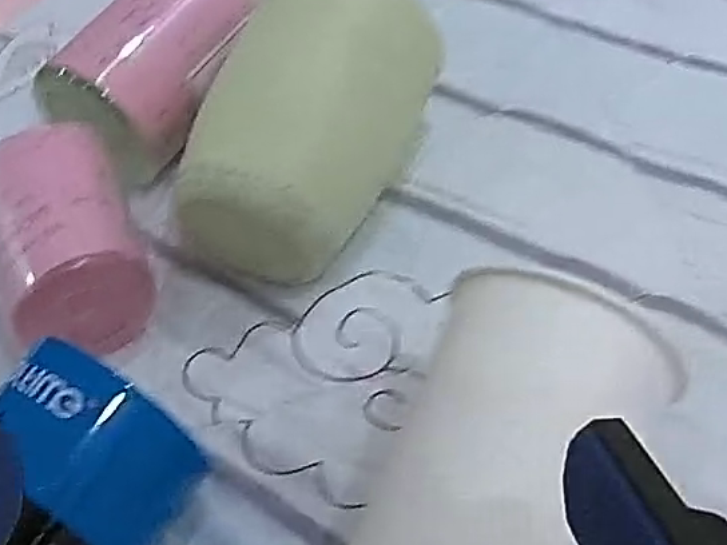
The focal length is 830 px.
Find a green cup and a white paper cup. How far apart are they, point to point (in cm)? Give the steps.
Green cup: pixel (306, 127), depth ≈ 27.4 cm
White paper cup: pixel (463, 537), depth ≈ 17.1 cm
Gap in the image plane ≈ 10.6 cm
Depth gap = 27.4 - 17.1 = 10.3 cm
Total distance = √(gap in the image plane² + depth gap²) = √(10.6² + 10.3²) = 14.8 cm
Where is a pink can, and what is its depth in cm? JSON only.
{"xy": [62, 259], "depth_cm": 26.4}
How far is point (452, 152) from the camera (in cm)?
32.5
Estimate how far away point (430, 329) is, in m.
0.27
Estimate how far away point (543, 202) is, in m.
0.30
